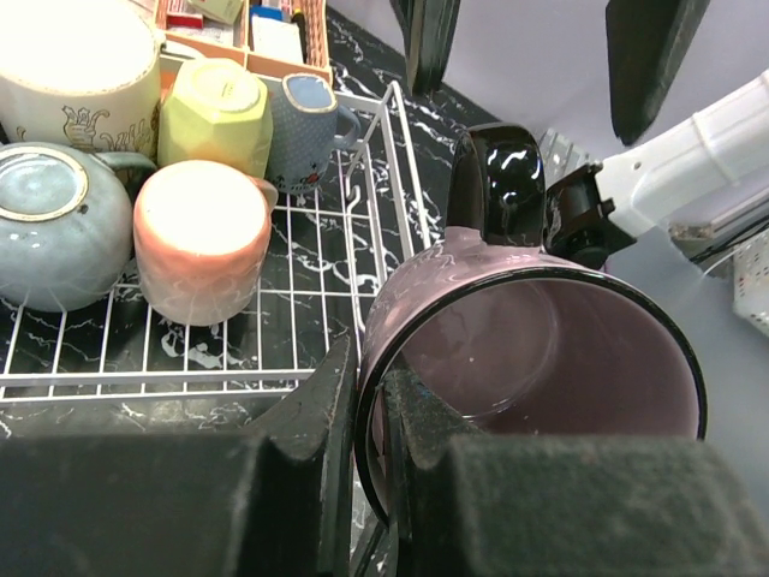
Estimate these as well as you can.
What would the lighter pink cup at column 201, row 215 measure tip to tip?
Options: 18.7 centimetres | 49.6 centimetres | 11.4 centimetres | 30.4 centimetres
11.4 centimetres
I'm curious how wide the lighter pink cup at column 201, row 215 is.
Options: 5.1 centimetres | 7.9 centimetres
7.9 centimetres
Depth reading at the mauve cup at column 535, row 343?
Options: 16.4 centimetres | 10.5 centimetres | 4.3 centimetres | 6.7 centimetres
16.4 centimetres
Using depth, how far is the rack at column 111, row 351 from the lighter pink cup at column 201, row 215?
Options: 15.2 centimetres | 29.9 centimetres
15.2 centimetres
